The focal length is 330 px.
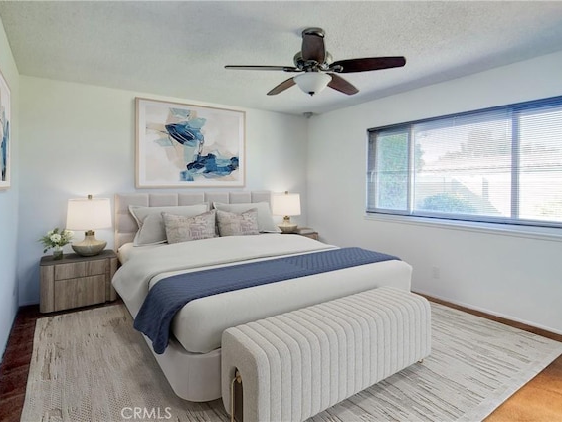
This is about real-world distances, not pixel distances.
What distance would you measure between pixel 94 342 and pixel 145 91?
2.80 metres

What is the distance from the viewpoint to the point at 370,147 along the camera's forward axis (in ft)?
15.0

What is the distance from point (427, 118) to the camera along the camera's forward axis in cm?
384

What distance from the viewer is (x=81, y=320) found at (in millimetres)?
3108

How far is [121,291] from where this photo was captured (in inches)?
111

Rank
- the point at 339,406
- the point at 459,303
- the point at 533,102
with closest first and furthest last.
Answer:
the point at 339,406 → the point at 533,102 → the point at 459,303

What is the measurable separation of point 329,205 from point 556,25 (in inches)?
128

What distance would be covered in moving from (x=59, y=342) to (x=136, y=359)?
78 cm

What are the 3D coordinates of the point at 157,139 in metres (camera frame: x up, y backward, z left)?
(0.88, -4.13, 1.53)

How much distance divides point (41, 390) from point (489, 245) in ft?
12.6

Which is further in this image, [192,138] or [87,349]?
[192,138]

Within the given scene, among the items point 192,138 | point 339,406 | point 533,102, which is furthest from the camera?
point 192,138

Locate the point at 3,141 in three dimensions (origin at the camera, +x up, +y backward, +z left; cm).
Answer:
(49, -236, 197)

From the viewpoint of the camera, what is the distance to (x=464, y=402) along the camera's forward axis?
6.45 feet

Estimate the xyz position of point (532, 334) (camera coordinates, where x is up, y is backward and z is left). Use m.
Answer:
(-1.06, -2.84, -2.15)

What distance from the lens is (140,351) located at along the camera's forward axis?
253cm

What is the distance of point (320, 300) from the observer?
7.64ft

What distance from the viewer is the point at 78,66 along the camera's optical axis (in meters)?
3.16

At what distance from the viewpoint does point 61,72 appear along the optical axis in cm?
332

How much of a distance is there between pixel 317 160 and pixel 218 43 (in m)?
2.93

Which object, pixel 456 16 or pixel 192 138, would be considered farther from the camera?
pixel 192 138

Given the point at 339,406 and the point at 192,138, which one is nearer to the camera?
the point at 339,406

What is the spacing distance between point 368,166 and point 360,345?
311 cm
